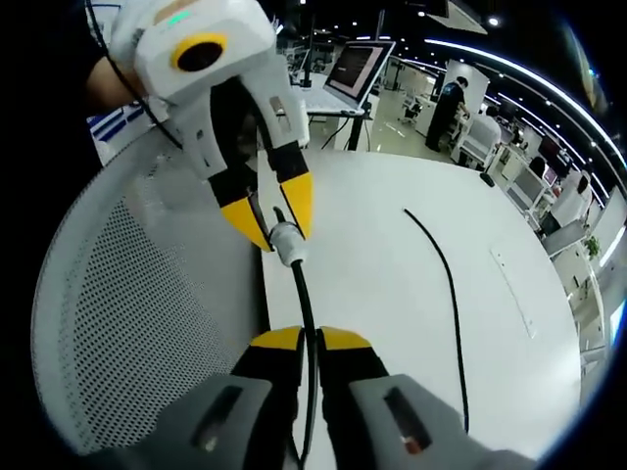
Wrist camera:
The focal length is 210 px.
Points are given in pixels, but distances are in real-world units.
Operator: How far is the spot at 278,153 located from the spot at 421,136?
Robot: I get 4298 millimetres.
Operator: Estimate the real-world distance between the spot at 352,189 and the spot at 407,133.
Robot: roughly 3682 millimetres
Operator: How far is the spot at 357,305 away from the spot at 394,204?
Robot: Estimated: 283 millimetres.
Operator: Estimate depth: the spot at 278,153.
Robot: Its depth is about 121 millimetres.
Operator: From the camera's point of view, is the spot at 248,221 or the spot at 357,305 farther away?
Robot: I'd go with the spot at 357,305.
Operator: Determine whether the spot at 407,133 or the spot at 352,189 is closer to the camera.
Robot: The spot at 352,189, I think.
